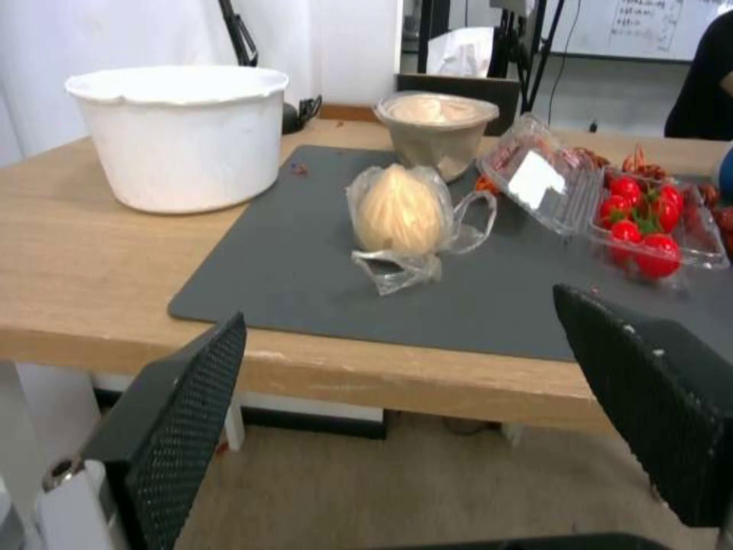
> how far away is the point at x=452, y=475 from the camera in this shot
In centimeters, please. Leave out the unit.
104.8
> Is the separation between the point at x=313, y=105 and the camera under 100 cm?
Yes
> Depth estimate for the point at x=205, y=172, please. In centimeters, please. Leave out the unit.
35.9
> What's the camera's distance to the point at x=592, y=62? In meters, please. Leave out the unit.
2.431
